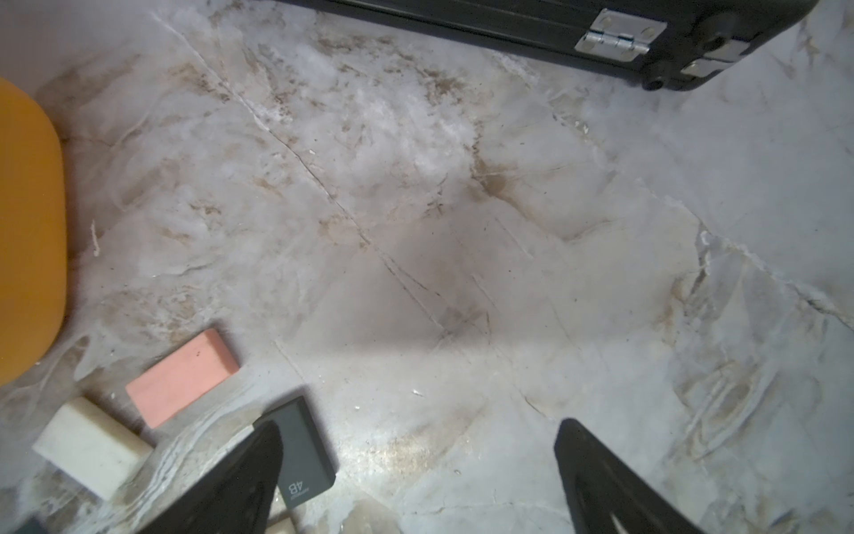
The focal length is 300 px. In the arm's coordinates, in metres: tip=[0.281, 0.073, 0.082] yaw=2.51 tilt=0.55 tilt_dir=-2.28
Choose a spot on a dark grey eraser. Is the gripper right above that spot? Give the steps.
Dark grey eraser: at (300, 443)
Where the gripper would land: (416, 375)
Gap right in the image ≈ -0.059 m
Gap up in the image ≈ -0.028 m
Image right, in the arm's axes = (cos(yaw), sin(yaw)) = (cos(2.51), sin(2.51)) = (-0.807, 0.590)
Image up, in the arm's axes = (-sin(yaw), cos(yaw)) = (-0.590, -0.807)
Move = gap right · image right + gap up · image up = -0.059 · (-0.807, 0.590) + (-0.028) · (-0.590, -0.807) = (0.064, -0.012) m
Goal = tip + move = (0.281, 0.073) + (0.064, -0.012) = (0.345, 0.061) m
Length of the move = √(0.064² + (-0.012)²) = 0.065 m
Lined up (within 0.02 m)? 0.065 ≥ 0.02, so no
